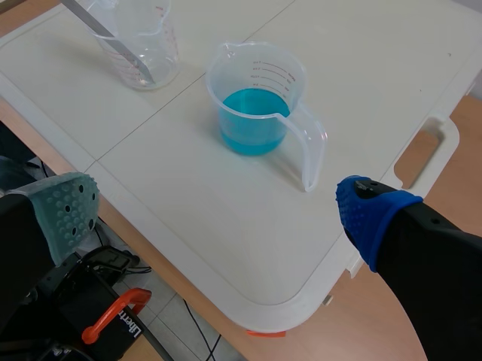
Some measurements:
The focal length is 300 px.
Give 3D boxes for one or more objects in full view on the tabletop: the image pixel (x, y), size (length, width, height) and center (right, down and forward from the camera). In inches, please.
plastic measuring jug: [257, 89], [5.1, 3.6, 3.3], [0.8, -2.3, 11.9] in

